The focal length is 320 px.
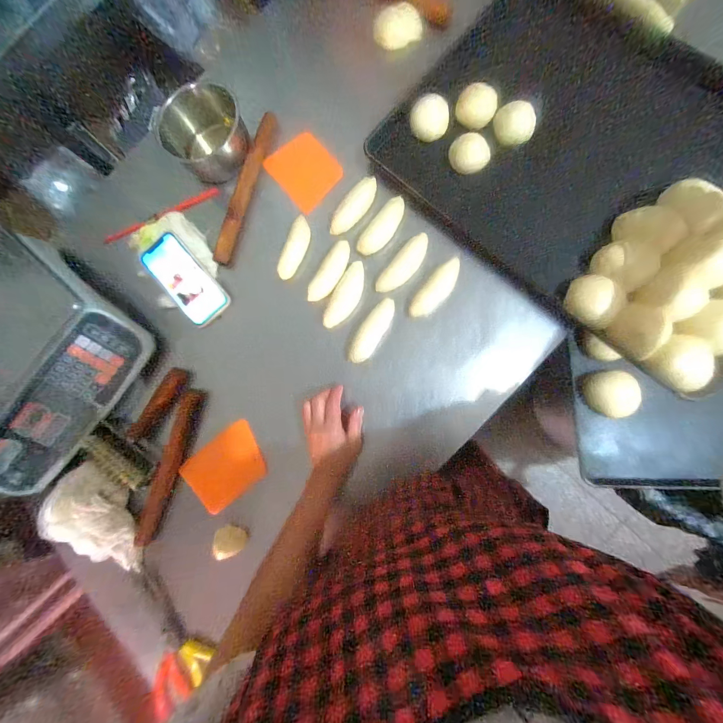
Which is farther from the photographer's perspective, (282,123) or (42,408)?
(282,123)

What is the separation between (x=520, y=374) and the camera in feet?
1.512

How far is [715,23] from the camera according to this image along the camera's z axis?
590mm

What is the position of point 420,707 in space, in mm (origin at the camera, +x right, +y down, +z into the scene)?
(28, 167, 155)

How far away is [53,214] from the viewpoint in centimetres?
116.1

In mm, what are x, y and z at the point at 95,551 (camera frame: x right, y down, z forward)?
(-421, 301, 510)

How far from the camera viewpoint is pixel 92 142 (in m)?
1.158

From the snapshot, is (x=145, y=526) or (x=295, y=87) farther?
(x=295, y=87)

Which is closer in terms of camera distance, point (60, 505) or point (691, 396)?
point (691, 396)

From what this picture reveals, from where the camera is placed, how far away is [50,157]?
1.085 meters

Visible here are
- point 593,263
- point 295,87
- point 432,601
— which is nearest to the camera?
point 432,601

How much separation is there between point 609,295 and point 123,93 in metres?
1.671

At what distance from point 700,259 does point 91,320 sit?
861 mm

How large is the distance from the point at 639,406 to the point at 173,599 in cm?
89.8

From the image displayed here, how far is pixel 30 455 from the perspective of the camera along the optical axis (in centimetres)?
51.0

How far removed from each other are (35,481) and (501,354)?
76.3cm

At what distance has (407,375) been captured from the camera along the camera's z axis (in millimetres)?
493

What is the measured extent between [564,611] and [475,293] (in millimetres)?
398

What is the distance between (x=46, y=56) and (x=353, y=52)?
3.078ft

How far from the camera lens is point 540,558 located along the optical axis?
0.203 metres

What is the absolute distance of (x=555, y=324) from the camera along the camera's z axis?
466 mm

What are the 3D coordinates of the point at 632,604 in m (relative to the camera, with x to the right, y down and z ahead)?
(0.139, 0.125, 0.165)

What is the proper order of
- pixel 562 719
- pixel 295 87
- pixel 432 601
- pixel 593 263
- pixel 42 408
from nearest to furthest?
pixel 562 719 < pixel 432 601 < pixel 593 263 < pixel 42 408 < pixel 295 87
